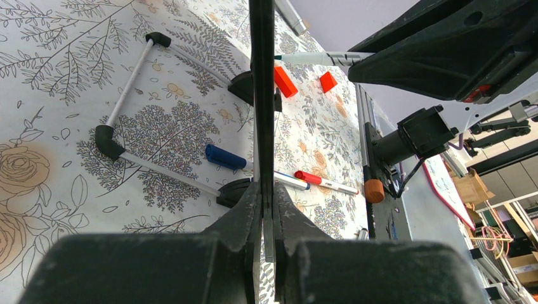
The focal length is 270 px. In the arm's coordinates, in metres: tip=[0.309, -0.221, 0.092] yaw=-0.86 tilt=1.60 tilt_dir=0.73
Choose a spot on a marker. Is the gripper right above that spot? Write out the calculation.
Marker: at (309, 177)
Where the gripper would land: (189, 239)
Offset right in the picture ≈ 0.136 m
Offset up in the picture ≈ 0.120 m
Picture right, in the arm's axes = (cos(yaw), sin(yaw)) = (cos(-0.86), sin(-0.86)) = (0.652, -0.758)
Picture up, in the arm's axes = (-sin(yaw), cos(yaw)) = (0.758, 0.652)
Move = offset right × picture right + offset up × picture up = 0.136 × (0.652, -0.758) + 0.120 × (0.758, 0.652) = (0.180, -0.025) m
Target = tip + move = (0.309, -0.221) + (0.180, -0.025) = (0.489, -0.246) m
Length of the move = √(0.180² + (-0.025)²) = 0.182 m
Lined up (within 0.02 m)? 0.182 ≥ 0.02, so no
